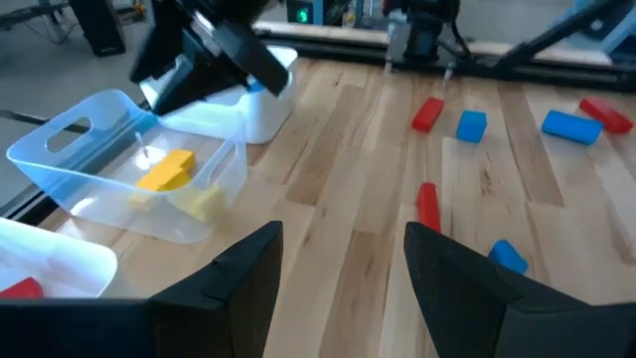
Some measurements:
1. For this image, determine the depth of the point at <68, 220>. Measure in cm.
The camera is 34.1 cm from the point at <68, 220>.
2. Report the point-to-point distance between the point at <125, 41> and the point at <300, 262>. Measure in cm.
352.5 cm
3. Say the depth of the point at <596, 102>. Measure in cm.
Close to 48.0 cm.
4. Quick one: depth of the point at <106, 268>? Measure in cm.
Approximately 23.0 cm.
5. What's the z-distance of the point at <35, 44> from the camera? Measure in cm.
Roughly 293.1 cm from the viewpoint.
